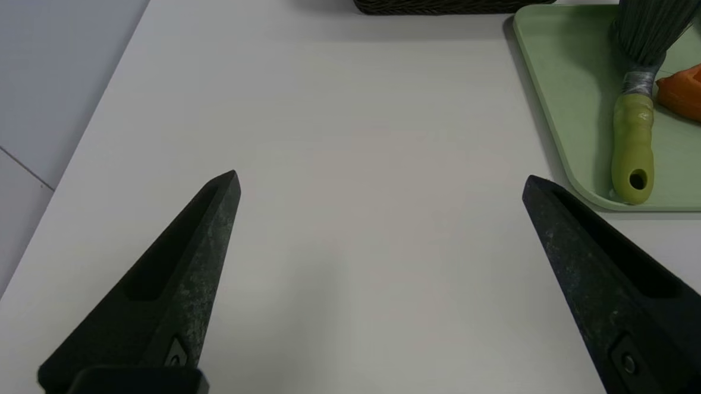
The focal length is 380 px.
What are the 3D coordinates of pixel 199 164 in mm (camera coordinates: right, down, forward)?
(-128, -28, 325)

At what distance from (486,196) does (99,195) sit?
312mm

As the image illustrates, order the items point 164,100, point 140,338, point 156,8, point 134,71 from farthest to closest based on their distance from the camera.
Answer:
point 156,8
point 134,71
point 164,100
point 140,338

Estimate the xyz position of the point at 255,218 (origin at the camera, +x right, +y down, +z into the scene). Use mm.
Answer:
(-73, 16, 297)

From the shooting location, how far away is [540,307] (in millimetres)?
258

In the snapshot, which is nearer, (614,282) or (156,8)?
(614,282)

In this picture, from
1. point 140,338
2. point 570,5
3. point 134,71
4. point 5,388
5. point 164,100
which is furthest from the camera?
point 570,5

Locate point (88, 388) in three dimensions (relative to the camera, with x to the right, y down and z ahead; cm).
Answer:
(-3.9, 2.9, 5.7)

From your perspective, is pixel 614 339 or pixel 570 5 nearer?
pixel 614 339

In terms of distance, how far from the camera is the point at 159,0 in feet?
1.510

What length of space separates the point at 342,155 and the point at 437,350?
17.0cm

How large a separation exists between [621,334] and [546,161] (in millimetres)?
276

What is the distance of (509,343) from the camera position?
0.805 feet

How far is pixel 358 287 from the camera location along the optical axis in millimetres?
266

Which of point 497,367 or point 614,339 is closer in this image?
point 614,339

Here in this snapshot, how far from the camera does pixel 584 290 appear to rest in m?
0.091

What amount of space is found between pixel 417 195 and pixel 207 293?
0.231 m

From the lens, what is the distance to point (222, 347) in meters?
0.246

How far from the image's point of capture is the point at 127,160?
32.8 centimetres

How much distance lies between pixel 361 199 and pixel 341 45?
0.197 m

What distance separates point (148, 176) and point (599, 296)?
0.326 m

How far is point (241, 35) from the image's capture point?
42.1 cm

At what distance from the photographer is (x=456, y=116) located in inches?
13.88
